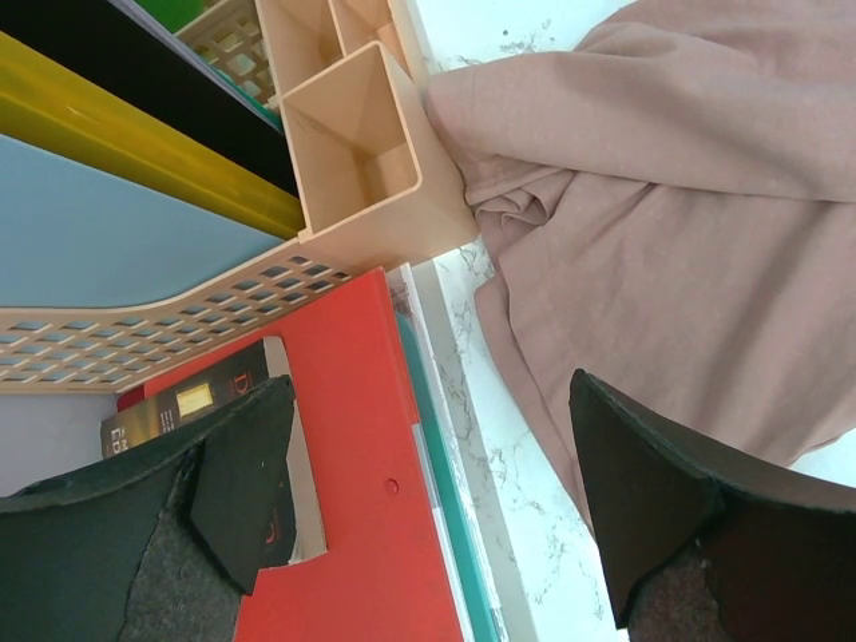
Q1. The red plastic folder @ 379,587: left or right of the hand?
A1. left

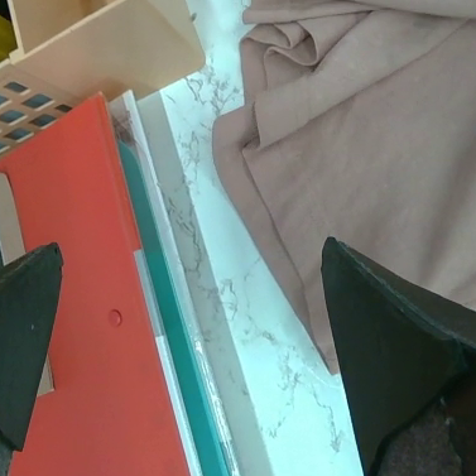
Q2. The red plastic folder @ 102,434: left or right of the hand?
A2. left

